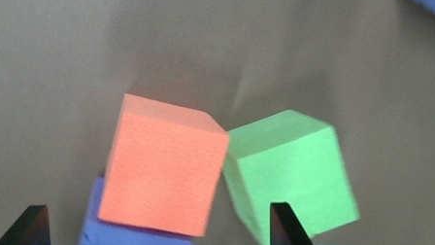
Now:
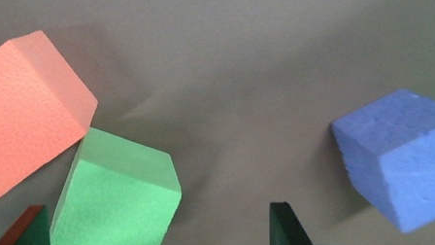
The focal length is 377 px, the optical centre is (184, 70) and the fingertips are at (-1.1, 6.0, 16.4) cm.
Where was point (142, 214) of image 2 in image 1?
[315, 164]
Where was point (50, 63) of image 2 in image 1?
[156, 109]
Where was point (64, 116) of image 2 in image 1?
[204, 135]
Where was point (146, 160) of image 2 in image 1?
[280, 126]
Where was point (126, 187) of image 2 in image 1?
[286, 153]
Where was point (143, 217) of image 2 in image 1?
[317, 166]
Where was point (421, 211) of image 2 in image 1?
out of view
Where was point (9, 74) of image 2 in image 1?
[142, 137]
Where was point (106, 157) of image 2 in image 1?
[251, 144]
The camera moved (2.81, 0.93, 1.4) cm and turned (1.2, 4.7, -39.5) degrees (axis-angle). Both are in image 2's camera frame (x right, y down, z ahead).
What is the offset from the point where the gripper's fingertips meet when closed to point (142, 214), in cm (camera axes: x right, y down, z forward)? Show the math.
Match in image 1: (315, 164)
Lens distortion: small
With the camera's turn undone = (315, 164) rotated by (-1.2, -4.7, 39.5) degrees = (194, 222)
Parallax in x = 194 - 142 = 52 px
Pixels from centre = 194 - 184 = 10 px
Depth = (focal length * move right - pixels from centre * move ahead) / parallax = (377 * 2.81 - 10 * 1.4) / 52 = (1059.37 - 14) / 52 = 1045.37 / 52 = 20.1 cm
Right of the camera = (x - centre x) * depth / focal length = (142 - 184) * 20.1 / 377 = -2.2 cm
Down from the camera = (y - centre y) * depth / focal length = (214 - 70) * 20.1 / 377 = 7.7 cm
Offset = (right, down, depth) - fingertips = (-2.2, 7.7, 20.1) - (-1.1, 6.0, 16.4) = (-1.1, 1.7, 3.7) cm
Would closing now pinch that exact spot? no
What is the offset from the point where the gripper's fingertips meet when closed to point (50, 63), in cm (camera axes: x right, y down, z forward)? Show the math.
Match in image 1: (156, 109)
Lens distortion: small
With the camera's turn undone = (156, 109) rotated by (-1.2, -4.7, 39.5) degrees = (106, 79)
Parallax in x = 106 - 50 = 56 px
Pixels from centre = 106 - 184 = -78 px
Depth = (focal length * move right - pixels from centre * move ahead) / parallax = (377 * 2.81 - (-78) * 1.4) / 56 = (1059.37 - (-109.2)) / 56 = 1168.57 / 56 = 20.9 cm
Right of the camera = (x - centre x) * depth / focal length = (50 - 184) * 20.9 / 377 = -7.4 cm
Down from the camera = (y - centre y) * depth / focal length = (63 - 70) * 20.9 / 377 = -0.4 cm
Offset = (right, down, depth) - fingertips = (-7.4, -0.4, 20.9) - (-1.1, 6.0, 16.4) = (-6.3, -6.4, 4.5) cm
Would closing now pinch that exact spot? no
